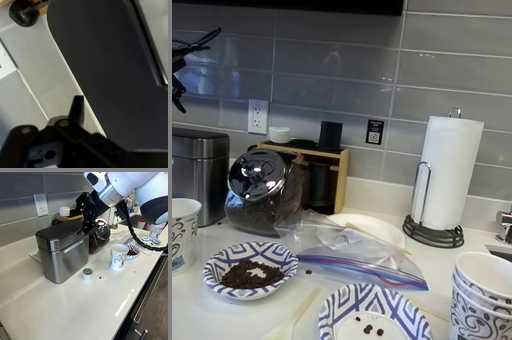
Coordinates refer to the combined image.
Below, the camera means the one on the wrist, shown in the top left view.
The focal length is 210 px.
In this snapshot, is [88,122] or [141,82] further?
[88,122]

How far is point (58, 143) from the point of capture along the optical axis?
114 mm

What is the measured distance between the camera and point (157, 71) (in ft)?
0.495

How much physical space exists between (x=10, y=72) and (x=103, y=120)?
23.0 cm

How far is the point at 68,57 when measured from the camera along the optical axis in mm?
226

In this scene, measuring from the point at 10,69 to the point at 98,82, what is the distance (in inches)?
9.64

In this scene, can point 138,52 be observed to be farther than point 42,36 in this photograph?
No

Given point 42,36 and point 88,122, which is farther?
point 88,122

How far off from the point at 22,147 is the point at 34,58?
349 millimetres

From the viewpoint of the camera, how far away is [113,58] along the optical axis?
0.569ft

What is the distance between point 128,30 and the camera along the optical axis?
0.480 ft

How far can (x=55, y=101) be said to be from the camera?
18.19 inches

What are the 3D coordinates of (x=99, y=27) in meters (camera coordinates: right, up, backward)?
(0.012, 0.045, -0.166)

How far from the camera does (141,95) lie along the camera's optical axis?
0.174 m

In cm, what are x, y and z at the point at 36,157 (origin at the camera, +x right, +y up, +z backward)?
(-2.4, -3.8, -11.1)

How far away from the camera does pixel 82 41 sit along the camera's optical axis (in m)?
0.191

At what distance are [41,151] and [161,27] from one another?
4.58 inches
